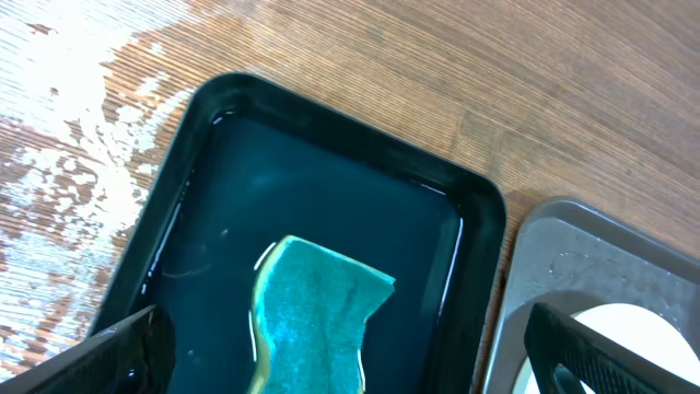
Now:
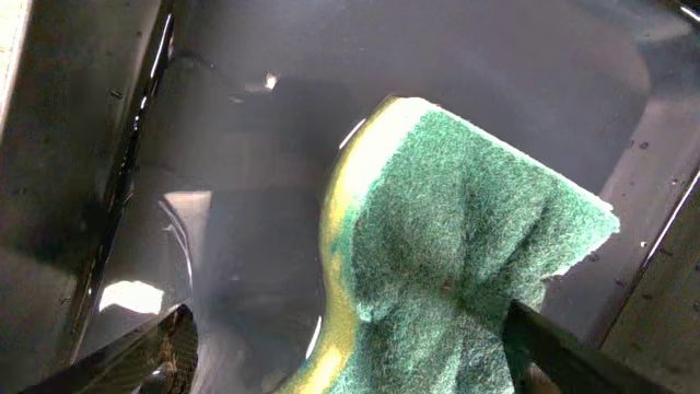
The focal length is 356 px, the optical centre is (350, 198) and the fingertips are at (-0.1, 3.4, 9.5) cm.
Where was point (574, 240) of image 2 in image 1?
[373, 295]
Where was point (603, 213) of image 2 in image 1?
[386, 281]
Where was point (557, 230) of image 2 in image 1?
[363, 291]
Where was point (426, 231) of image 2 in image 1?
[297, 294]
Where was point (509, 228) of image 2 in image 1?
[339, 291]
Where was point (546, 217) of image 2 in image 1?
[356, 285]
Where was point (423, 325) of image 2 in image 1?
[301, 344]
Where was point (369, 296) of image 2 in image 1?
[272, 329]
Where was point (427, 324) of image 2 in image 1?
[303, 344]
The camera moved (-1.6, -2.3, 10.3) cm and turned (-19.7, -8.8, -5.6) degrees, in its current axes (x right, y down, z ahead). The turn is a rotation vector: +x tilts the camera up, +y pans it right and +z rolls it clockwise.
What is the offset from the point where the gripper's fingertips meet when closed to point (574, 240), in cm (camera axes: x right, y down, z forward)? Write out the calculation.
Match in image 1: (373, 295)
Lens distortion: small
Without the rotation = (373, 295) rotated by (19.7, 8.8, 5.6) degrees = (424, 175)
Disparity in x = 424 − 574 = -150 px
Pixels from centre = 424 − 350 = 74 px
Depth = (focal length × move right − pixels from centre × move ahead) / disparity = (356 × (-1.6) − 74 × 10.3) / (-150) = (-569.6 − 762.2) / (-150) = -1331.8 / (-150) = 8.9 cm
Right of the camera = (x − centre x) × depth / focal length = (574 − 350) × 8.9 / 356 = 5.6 cm
Down from the camera = (y − centre y) × depth / focal length = (240 − 198) × 8.9 / 356 = 1.1 cm
Offset = (right, down, depth) − fingertips = (5.6, 1.1, 8.9) − (-0.1, 3.4, 9.5) = (5.7, -2.3, -0.6) cm
Between the fingers? no
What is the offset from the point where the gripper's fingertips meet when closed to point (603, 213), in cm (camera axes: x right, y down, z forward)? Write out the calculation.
Match in image 1: (386, 281)
Lens distortion: small
Without the rotation = (386, 281) rotated by (19.7, 8.8, 5.6) degrees = (439, 163)
Disparity in x = 439 − 603 = -164 px
Pixels from centre = 439 − 350 = 89 px
Depth = (focal length × move right − pixels from centre × move ahead) / disparity = (356 × (-1.6) − 89 × 10.3) / (-164) = (-569.6 − 916.7) / (-164) = -1486.3 / (-164) = 9.1 cm
Right of the camera = (x − centre x) × depth / focal length = (603 − 350) × 9.1 / 356 = 6.5 cm
Down from the camera = (y − centre y) × depth / focal length = (213 − 198) × 9.1 / 356 = 0.4 cm
Offset = (right, down, depth) − fingertips = (6.5, 0.4, 9.1) − (-0.1, 3.4, 9.5) = (6.6, -3.0, -0.4) cm
Between the fingers? no
